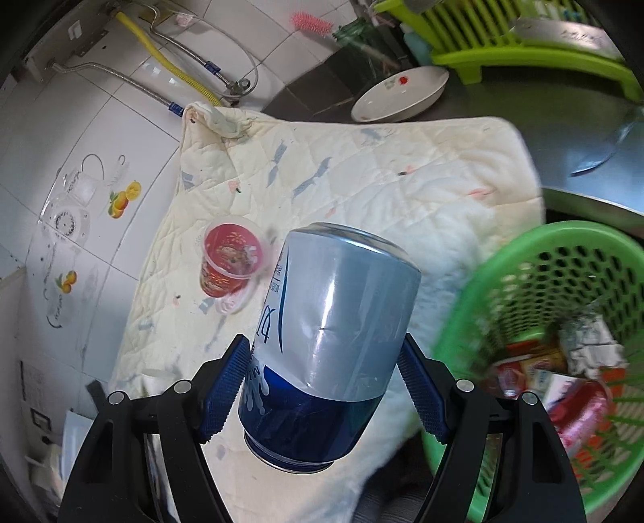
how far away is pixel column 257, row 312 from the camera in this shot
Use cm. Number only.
31.2

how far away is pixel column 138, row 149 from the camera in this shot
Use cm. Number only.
39.0

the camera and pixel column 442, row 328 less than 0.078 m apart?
no

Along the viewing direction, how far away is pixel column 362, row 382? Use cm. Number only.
9.0

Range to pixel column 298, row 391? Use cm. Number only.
8.6

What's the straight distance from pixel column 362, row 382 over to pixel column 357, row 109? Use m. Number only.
0.427

